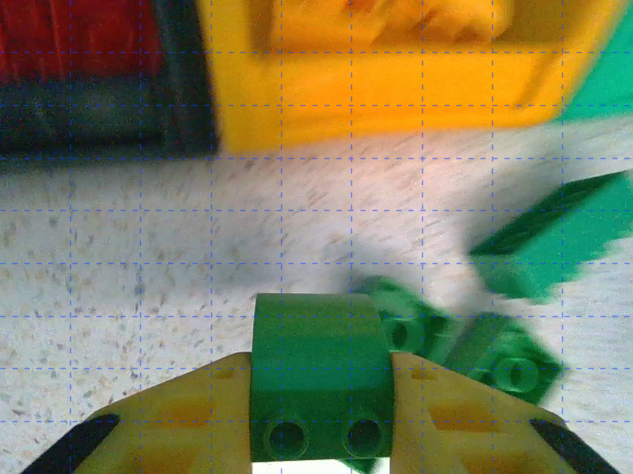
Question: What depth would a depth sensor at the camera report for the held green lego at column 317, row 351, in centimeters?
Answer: About 8.5 cm from the camera.

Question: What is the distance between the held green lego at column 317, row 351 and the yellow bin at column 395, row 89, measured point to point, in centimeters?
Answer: The distance is about 8.4 cm.

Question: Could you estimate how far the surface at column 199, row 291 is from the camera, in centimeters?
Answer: It's about 14.8 cm away.

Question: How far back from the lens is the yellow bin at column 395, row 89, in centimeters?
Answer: 12.1 cm.

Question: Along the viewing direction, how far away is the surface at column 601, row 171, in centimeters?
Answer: Close to 18.1 cm.

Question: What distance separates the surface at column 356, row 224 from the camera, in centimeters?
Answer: 16.0 cm, roughly.

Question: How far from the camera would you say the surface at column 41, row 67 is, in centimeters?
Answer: It's 11.8 cm away.

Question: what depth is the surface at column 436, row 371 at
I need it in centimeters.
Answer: It's 8.0 cm away.

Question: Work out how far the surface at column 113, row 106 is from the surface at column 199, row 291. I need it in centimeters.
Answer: 7.2 cm or so.

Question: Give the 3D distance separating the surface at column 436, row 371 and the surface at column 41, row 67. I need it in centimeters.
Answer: Estimated: 14.2 cm.

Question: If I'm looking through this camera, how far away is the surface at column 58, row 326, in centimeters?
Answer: The surface at column 58, row 326 sits about 13.9 cm away.

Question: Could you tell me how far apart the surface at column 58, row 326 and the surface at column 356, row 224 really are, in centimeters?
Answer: Roughly 11.9 cm in a straight line.

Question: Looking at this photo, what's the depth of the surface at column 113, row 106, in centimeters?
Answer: 10.5 cm, roughly.

